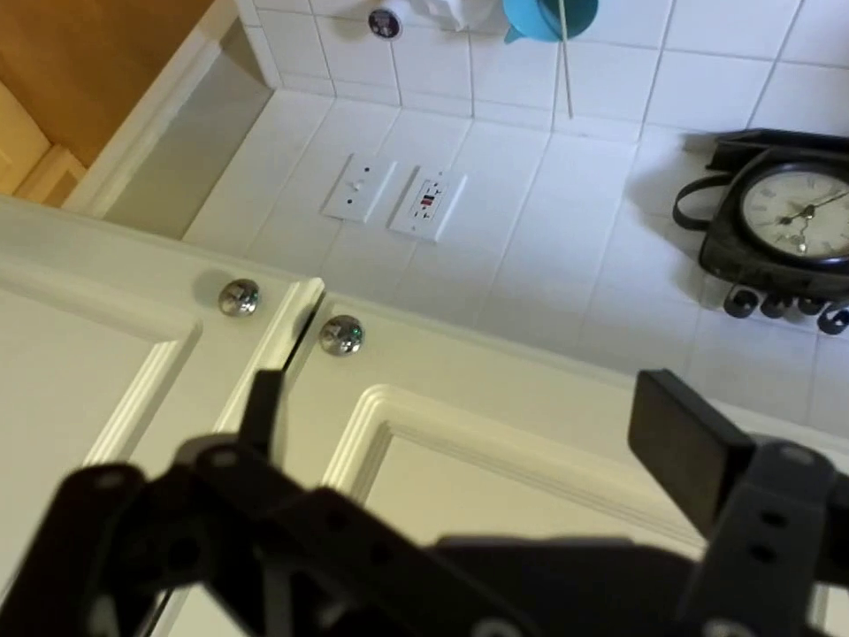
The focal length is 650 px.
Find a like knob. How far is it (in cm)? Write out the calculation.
Location: (340, 335)
Edge pixels: (317, 335), (364, 335)
Size in pixels = 364 - 317 = 47 px
Actual size ≈ 3.1 cm
Distance from the camera = focal length × actual size / size in pixels = 650 × 3.1 / 47 = 42.9 cm
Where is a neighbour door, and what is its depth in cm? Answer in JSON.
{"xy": [479, 479], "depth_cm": 38.2}
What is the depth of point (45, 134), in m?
3.444
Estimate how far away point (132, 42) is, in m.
2.484
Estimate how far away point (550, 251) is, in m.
0.792
